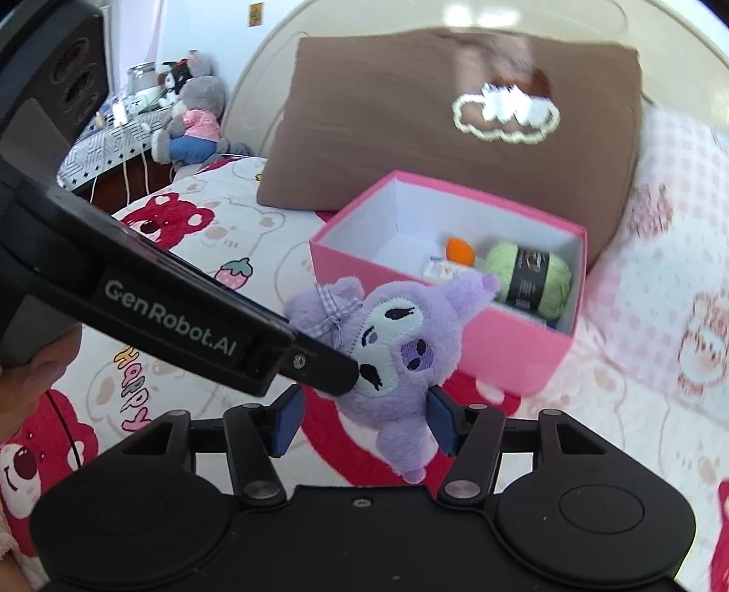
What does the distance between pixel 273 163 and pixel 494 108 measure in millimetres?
415

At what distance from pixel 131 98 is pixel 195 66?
31.1 cm

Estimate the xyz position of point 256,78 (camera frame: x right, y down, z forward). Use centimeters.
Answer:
(-30.5, -68.8, 77.4)

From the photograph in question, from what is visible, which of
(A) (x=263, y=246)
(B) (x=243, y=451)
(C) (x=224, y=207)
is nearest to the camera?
(B) (x=243, y=451)

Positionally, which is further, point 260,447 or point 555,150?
point 555,150

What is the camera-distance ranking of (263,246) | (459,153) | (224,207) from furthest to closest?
1. (224,207)
2. (263,246)
3. (459,153)

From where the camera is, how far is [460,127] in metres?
0.409

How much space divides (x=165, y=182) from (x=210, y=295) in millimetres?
1268

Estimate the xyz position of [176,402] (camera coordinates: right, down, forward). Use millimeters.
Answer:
(-203, 95, 325)

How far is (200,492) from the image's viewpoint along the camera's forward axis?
0.052 m

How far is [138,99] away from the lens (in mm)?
945

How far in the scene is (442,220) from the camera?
476mm

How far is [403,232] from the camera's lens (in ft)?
1.754

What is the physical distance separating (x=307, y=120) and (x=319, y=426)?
507mm

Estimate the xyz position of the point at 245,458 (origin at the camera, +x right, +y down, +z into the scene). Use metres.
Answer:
(-0.026, 0.031, 0.067)

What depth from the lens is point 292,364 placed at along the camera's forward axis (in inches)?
4.42

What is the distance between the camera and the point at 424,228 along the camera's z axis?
1.659 ft

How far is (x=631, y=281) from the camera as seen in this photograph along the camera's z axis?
1.038ft

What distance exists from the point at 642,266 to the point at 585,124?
0.192 metres

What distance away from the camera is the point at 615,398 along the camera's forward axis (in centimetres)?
30.5

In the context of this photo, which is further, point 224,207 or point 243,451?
point 224,207

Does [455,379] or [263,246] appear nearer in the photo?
[455,379]
